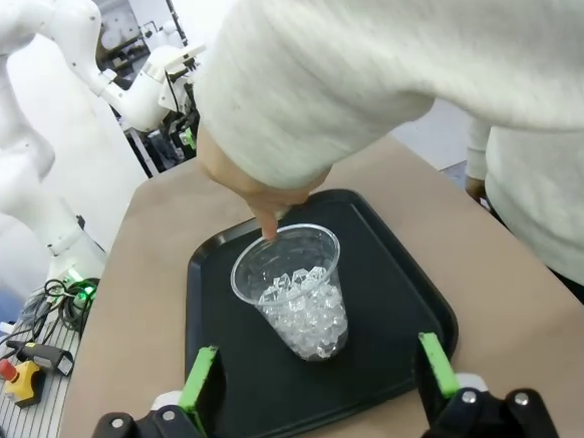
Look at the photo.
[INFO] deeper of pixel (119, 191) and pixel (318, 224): pixel (119, 191)
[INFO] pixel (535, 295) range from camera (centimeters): 26.7
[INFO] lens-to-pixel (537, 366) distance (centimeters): 21.8
